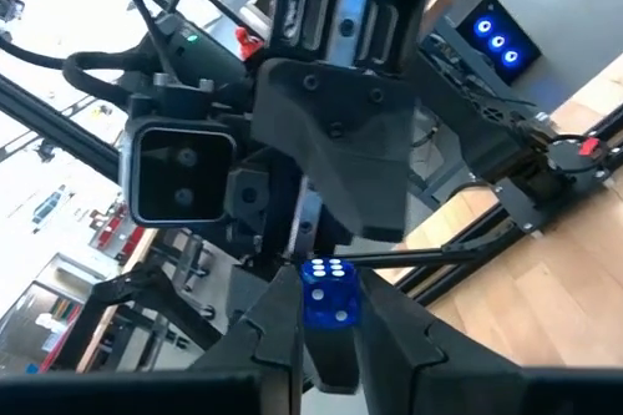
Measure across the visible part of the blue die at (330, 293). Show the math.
Physical span ≈ 1.8 cm
Edges: (330, 258), (330, 328)
Span in pixels = 328 - 258 = 70 px
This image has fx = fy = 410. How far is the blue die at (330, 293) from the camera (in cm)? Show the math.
Depth = focal length × physical span / span in pixels = 410 × 1.8 / 70 = 10.5 cm
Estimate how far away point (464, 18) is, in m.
2.164
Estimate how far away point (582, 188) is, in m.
0.529
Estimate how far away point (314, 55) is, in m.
0.152
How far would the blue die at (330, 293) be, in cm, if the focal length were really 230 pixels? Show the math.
Depth = focal length × physical span / span in pixels = 230 × 1.8 / 70 = 5.9 cm
